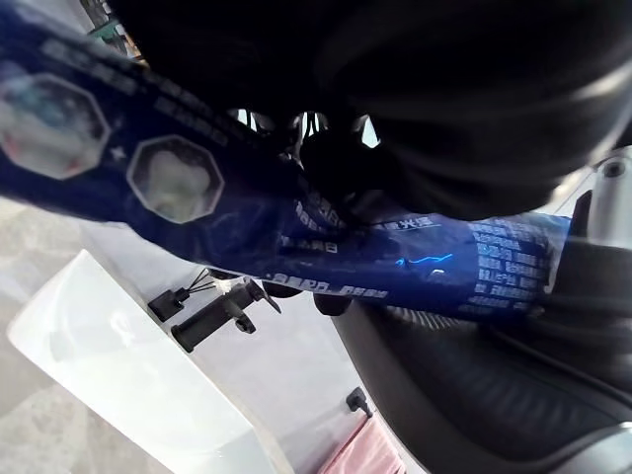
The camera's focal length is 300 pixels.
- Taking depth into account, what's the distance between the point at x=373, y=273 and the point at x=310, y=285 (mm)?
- Roughly 21 millimetres.
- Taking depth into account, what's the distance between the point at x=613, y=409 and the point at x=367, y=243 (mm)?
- Roughly 80 millimetres.
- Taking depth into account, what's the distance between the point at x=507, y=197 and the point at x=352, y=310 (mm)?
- Roughly 71 millimetres.
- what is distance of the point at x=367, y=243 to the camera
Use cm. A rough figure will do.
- The point at x=367, y=243 sits about 10 centimetres away.
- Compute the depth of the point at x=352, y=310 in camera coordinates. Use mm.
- 118 millimetres or so.
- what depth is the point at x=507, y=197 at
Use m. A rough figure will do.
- Close to 0.06 metres.
